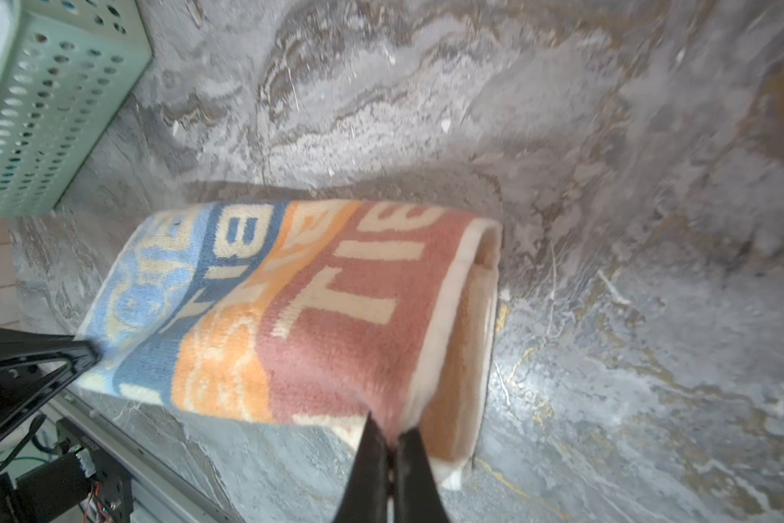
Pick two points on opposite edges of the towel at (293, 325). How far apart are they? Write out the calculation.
Actual size ≈ 11.0 cm
Opposite edges: (267, 423), (327, 200)
Size in the image = √((327 − 267)² + (423 − 200)²) = 231 px
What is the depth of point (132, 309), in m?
0.203
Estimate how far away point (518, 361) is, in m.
0.159
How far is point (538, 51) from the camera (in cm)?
14.0
